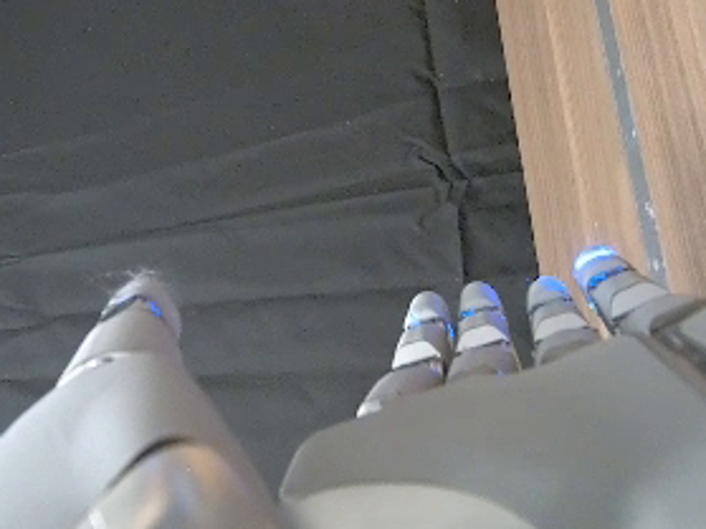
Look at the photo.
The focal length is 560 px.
Of the spot at pixel (426, 264) and the spot at pixel (175, 160), is the latter farther from the camera?

yes

What is the direct line distance between the spot at pixel (426, 264) and the spot at pixel (254, 143)? I need it in inches. Leave out the unit.

10.9

Report the point-to-point distance between the spot at pixel (226, 358) and the spot at pixel (277, 180). I need it in inches. Leave out the unit.

8.5

